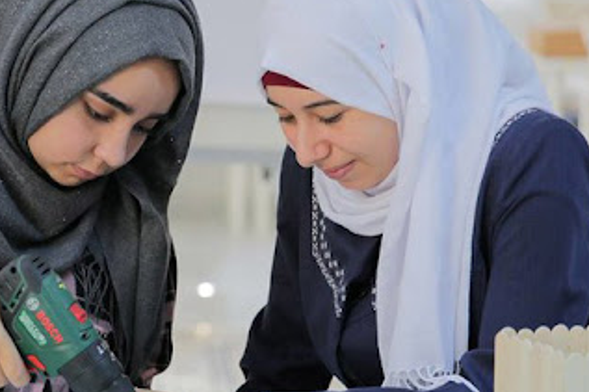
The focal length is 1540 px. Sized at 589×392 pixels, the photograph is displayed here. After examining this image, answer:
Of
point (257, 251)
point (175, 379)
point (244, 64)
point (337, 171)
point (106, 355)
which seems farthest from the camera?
point (257, 251)

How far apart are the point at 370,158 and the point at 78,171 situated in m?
0.36

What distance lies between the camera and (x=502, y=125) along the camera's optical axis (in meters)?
1.85

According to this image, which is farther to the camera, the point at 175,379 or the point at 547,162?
the point at 175,379

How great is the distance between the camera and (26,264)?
158 cm

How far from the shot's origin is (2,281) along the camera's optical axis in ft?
5.16

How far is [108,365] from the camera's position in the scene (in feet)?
5.25

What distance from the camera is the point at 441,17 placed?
6.15 feet

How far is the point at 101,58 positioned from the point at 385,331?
0.48 m

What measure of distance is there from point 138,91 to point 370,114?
280 millimetres

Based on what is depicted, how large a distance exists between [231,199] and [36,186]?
591 cm

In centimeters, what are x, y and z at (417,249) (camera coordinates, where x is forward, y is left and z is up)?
(181, -14, -6)

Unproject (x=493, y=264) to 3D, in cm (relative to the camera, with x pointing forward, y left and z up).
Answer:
(179, -23, -8)

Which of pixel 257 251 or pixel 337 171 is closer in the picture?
pixel 337 171

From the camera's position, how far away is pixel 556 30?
8076 mm

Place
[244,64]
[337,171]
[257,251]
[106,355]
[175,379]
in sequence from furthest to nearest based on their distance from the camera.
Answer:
[257,251], [175,379], [244,64], [337,171], [106,355]

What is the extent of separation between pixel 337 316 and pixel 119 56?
46 centimetres

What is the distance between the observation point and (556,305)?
1.72 metres

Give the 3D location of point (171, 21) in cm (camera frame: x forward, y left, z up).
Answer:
(187, 15, 21)

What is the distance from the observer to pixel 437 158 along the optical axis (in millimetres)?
1807

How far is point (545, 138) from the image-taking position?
1.80 m

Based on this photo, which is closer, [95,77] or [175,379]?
[95,77]

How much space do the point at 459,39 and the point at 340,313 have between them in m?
0.39
